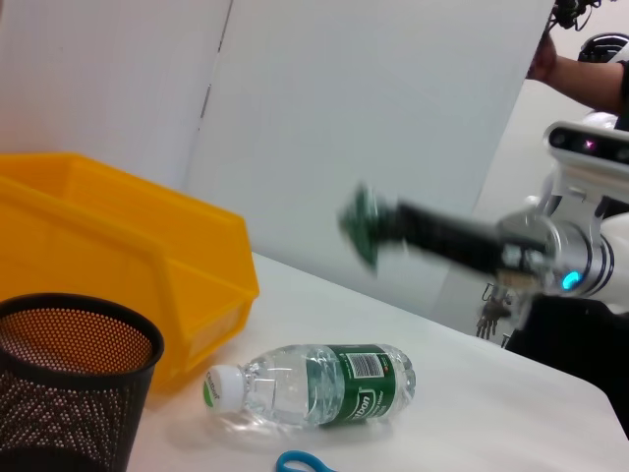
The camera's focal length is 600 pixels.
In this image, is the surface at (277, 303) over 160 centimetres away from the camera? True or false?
False
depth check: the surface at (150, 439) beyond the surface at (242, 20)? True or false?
False
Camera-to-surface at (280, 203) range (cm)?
Approx. 86.5 centimetres
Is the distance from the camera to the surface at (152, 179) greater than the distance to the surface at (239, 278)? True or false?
True
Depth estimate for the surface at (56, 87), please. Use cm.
Approx. 54.4 centimetres
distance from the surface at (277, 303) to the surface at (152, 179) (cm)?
Approx. 25.0 centimetres
